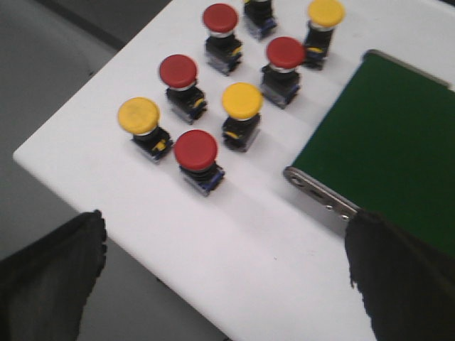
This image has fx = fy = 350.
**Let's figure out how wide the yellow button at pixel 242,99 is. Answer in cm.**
3.7 centimeters

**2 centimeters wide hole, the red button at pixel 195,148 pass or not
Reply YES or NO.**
NO

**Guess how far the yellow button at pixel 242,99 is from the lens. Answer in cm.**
31.8 centimeters

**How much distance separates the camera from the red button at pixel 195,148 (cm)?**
29.9 centimeters

